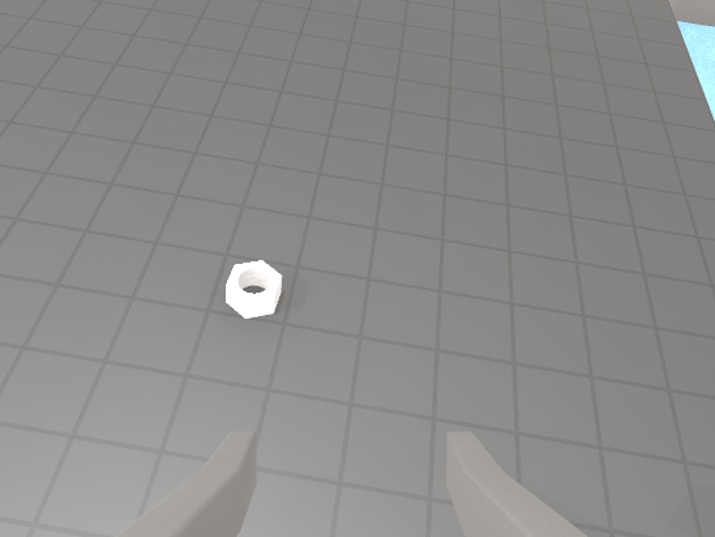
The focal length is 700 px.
(1) Find the real distance, not the image one, between the nut located at (x=253, y=278) and point (x=218, y=165). Answer in a sentence.
Solution: I get 7.4 centimetres.
(2) Which sits further from the lens, point (x=275, y=46) or the nut located at (x=253, y=278)? Tell me briefly.
Solution: Farther: point (x=275, y=46)
(3) Point (x=377, y=106) to point (x=457, y=47), how far? Answer in a sentence.
Solution: I get 8.2 centimetres.
(4) Point (x=34, y=82) or point (x=149, y=251): which one is farther away from the camera? Answer in a sentence.
Solution: Point (x=34, y=82) is farther.
(5) Depth of point (x=218, y=165) from the viewer? Answer in a sentence.
Solution: Its depth is about 32.2 centimetres.
